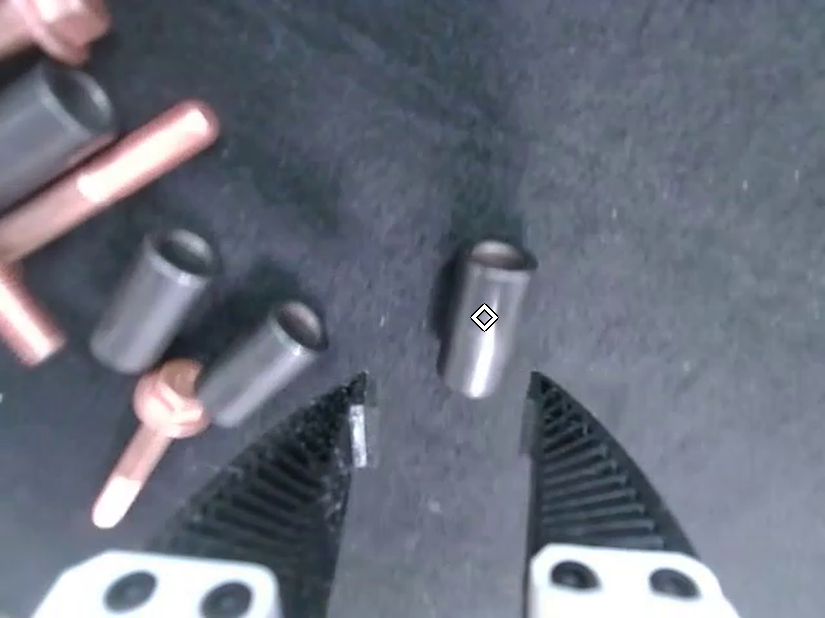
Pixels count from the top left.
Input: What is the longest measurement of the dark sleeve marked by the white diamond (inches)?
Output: 1.5 inches.
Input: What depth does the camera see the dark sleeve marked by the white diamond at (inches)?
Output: 5.4 inches.
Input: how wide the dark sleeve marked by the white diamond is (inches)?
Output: 0.7 inches.
